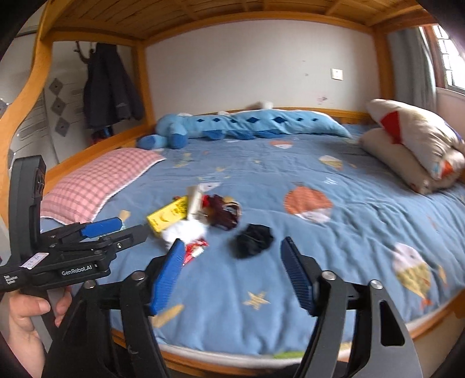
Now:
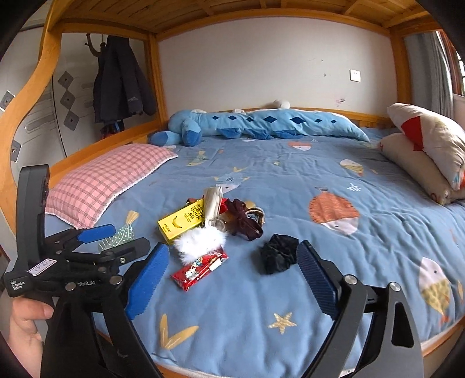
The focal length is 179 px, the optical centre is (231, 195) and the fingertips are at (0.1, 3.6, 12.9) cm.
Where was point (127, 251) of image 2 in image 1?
[124, 237]
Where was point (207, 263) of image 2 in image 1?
[190, 250]
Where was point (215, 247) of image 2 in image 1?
[197, 236]
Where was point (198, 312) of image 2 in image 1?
[183, 293]
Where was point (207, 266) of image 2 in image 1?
[191, 253]
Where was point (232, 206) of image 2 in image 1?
[212, 201]
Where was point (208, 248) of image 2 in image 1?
[191, 238]
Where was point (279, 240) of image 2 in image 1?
[253, 228]
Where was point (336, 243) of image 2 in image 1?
[308, 231]
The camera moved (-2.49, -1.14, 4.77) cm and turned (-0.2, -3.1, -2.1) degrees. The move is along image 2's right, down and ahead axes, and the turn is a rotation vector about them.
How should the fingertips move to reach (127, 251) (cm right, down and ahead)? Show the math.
Match in image 1: (124, 237)
Lens distortion: too large to triangulate
Estimated depth ≈ 13.6 cm
Right of the camera ≈ -9.5 cm
Down from the camera ≈ 5.1 cm
From the fingertips = (right, down, depth) - fingertips = (-9.5, 5.1, 13.6) - (0.1, 3.6, 12.9) = (-9.6, 1.5, 0.7) cm
Would the fingertips close on that exact spot? no
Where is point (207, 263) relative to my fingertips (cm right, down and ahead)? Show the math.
Match in image 1: (190, 250)
Lens distortion: small
With the camera's turn undone = (190, 250) rotated by (0.2, 3.1, 2.1) degrees = (198, 247)
Disparity in y = 247 - 263 = -16 px
Pixels from centre = 247 - 195 = 52 px
Depth = (focal length × move down - pixels from centre × move ahead) / disparity = (179 × (-1.14) - 52 × 4.77) / (-16) = (-204.06 - 248.04) / (-16) = -452.1 / (-16) = 28.3 cm
Right of the camera ≈ -4.0 cm
Down from the camera ≈ 11.3 cm
From the fingertips = (right, down, depth) - fingertips = (-4.0, 11.3, 28.3) - (0.1, 3.6, 12.9) = (-4.1, 7.7, 15.4) cm
Would the fingertips close on that exact spot? no
